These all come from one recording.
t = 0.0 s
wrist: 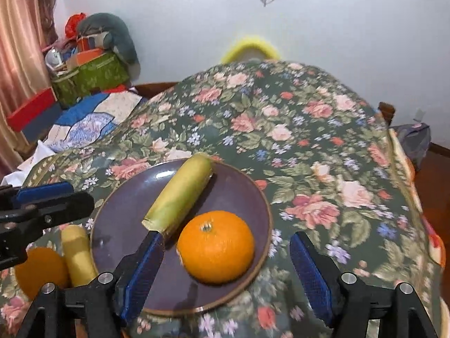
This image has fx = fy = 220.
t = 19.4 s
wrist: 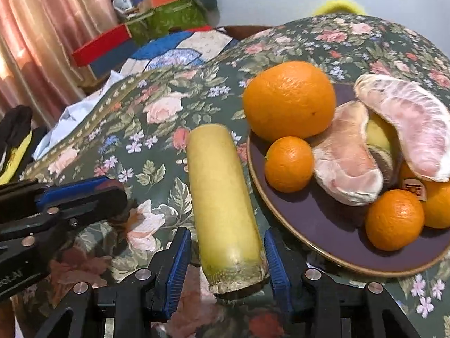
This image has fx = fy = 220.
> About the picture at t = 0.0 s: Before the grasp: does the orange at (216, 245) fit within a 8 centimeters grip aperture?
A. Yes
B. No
A.
